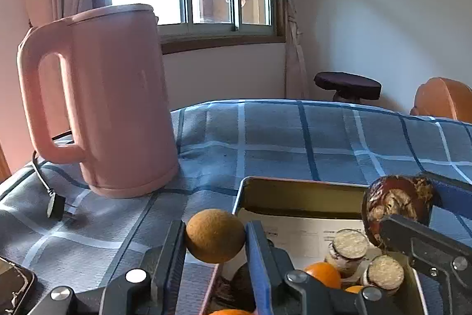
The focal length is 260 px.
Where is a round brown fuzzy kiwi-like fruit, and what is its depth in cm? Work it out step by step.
Location: (214, 234)
Opposite edges: (186, 236), (245, 236)
Apparent size = 245 - 186 = 59 px
Physical size ≈ 2.6 cm
Depth = focal length · physical size / apparent size = 260 · 2.6 / 59 = 11.5 cm
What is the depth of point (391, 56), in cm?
185.8
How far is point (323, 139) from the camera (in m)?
0.376
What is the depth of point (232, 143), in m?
0.389
